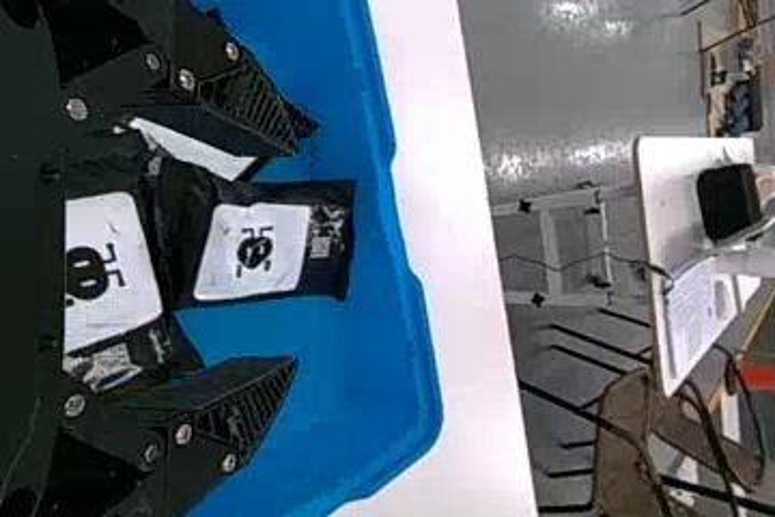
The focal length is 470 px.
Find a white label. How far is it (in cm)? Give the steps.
Pixel: (252, 263)
Opposite edges: (203, 253), (304, 253)
Apparent size = 304 - 203 = 101 px
True size: about 6.1 cm
Distance = focal length * true size / apparent size = 470 * 6.1 / 101 = 28.4 cm
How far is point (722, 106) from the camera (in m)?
4.13
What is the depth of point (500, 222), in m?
1.81
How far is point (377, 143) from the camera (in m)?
0.30
